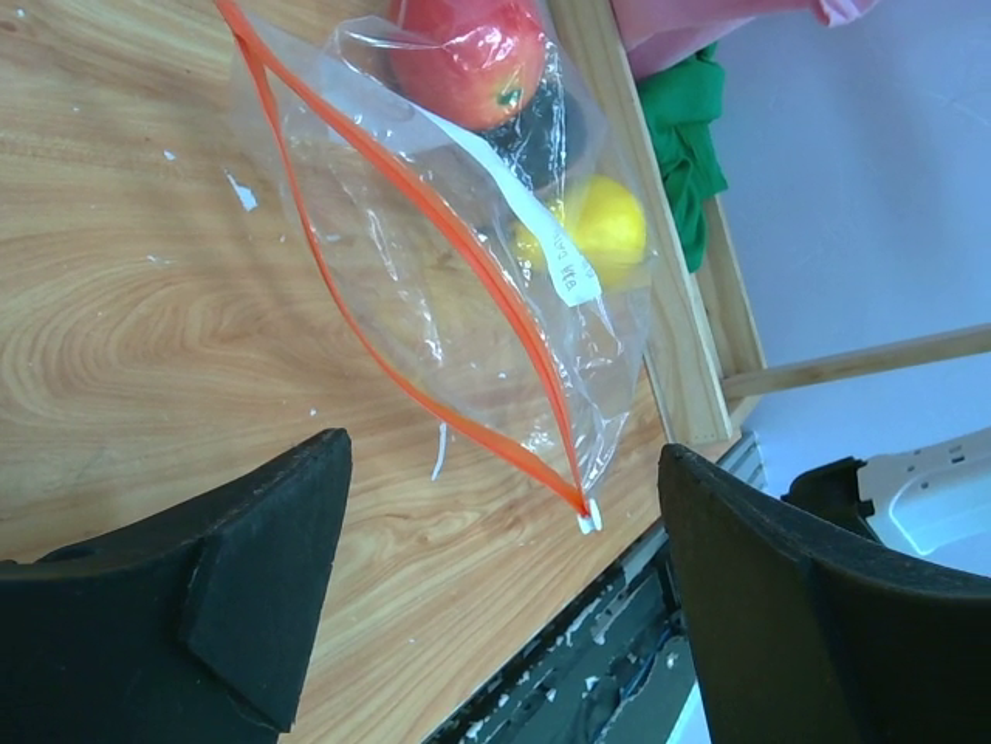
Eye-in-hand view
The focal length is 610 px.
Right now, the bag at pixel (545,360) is 8.3 cm from the gripper tips.
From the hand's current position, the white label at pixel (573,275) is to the right.
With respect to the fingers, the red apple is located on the left.
